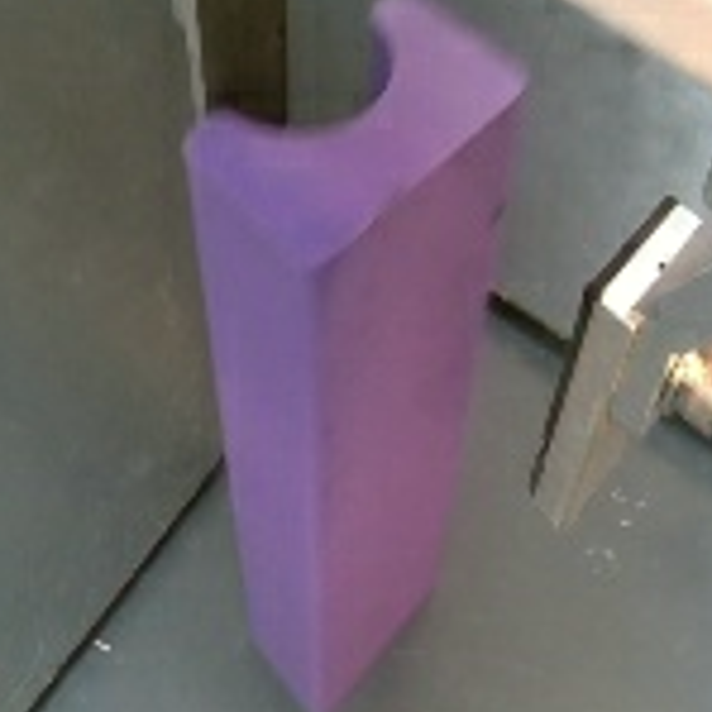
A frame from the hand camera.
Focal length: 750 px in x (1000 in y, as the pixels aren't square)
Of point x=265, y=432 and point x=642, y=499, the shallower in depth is point x=265, y=432.
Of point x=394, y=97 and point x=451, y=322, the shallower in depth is point x=394, y=97.
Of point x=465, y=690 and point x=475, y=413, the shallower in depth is point x=465, y=690.
